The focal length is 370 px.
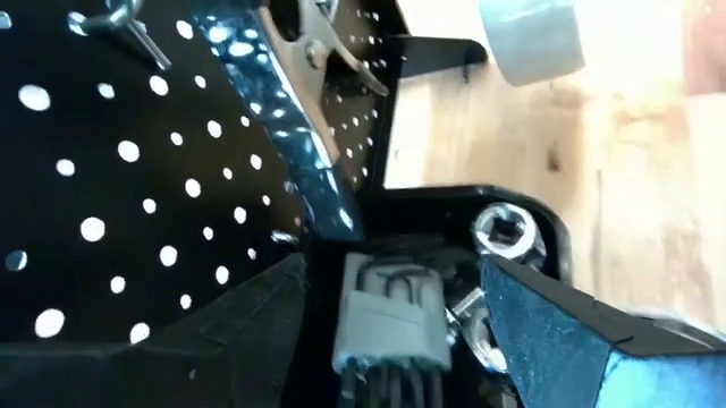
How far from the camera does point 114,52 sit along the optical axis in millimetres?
113

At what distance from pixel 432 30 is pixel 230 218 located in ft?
0.94

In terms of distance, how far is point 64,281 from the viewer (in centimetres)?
9.6

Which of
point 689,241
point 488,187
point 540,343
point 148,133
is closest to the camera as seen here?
point 540,343

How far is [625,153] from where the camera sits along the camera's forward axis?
0.22m

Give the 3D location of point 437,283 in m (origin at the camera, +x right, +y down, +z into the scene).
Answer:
(0.028, 0.030, 0.144)

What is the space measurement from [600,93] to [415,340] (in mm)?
216

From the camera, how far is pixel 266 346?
2.89 inches

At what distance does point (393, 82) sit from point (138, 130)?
22.2 cm

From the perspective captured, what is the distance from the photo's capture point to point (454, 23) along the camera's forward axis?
1.098ft

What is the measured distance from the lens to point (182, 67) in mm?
132

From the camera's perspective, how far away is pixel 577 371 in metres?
0.07

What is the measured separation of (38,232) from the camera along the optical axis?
0.09 metres

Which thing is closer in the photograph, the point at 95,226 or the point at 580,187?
the point at 95,226

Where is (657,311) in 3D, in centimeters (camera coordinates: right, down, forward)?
(14.5, 5.2, 18.1)

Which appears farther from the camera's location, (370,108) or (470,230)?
(370,108)

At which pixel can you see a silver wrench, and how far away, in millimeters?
(289, 126), 109 millimeters

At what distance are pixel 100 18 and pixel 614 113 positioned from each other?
26.7cm
